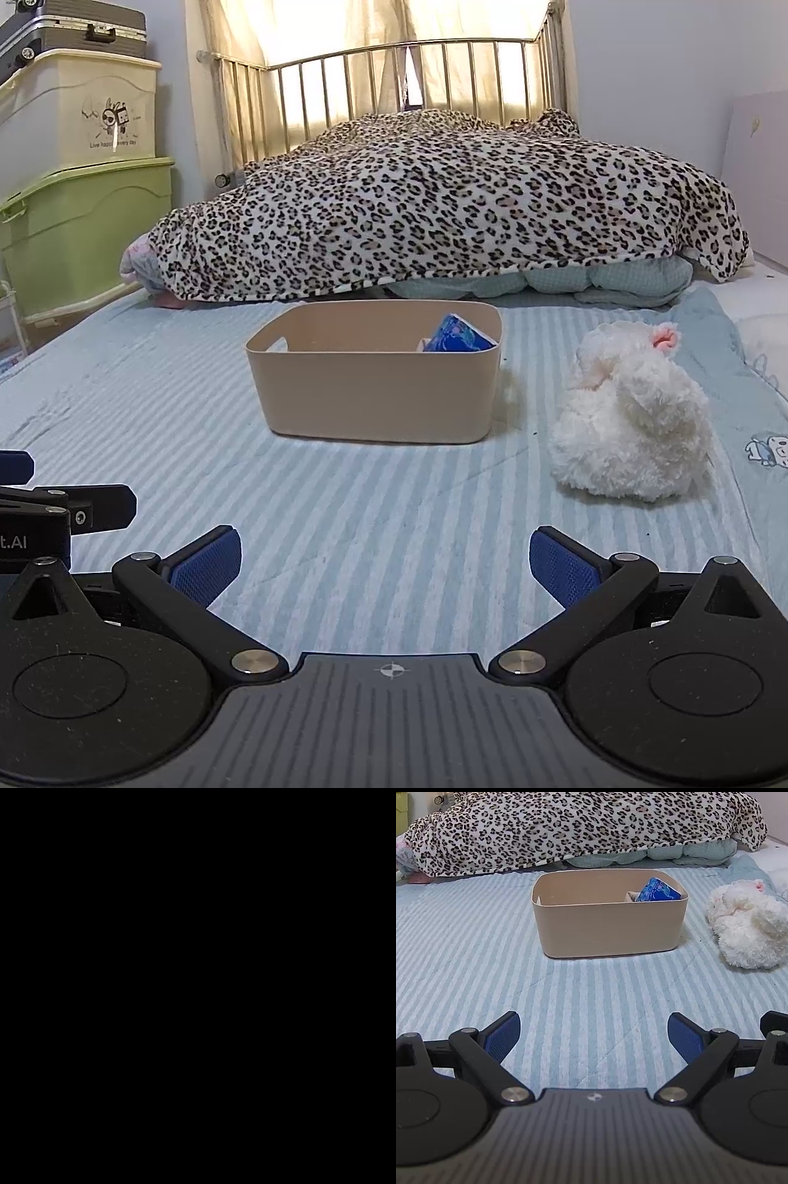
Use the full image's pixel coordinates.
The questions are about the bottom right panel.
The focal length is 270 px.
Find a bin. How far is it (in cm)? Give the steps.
Position in the image: (608, 930)
Endpoints: (535, 917), (686, 907)
Size in the image = √((686 - 535)² + (917 - 907)²) = 151 px
True size ≈ 27.1 cm
Distance from the camera = focal length × true size / size in the image = 270 × 27.1 / 151 = 48.5 cm
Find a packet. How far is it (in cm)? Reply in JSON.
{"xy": [657, 890], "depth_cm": 50.8}
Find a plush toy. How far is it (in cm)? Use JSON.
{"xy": [751, 930], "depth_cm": 44.8}
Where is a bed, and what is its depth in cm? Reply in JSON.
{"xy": [414, 968], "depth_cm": 47.4}
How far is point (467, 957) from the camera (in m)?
0.511
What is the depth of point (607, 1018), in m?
0.388
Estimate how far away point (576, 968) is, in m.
0.489
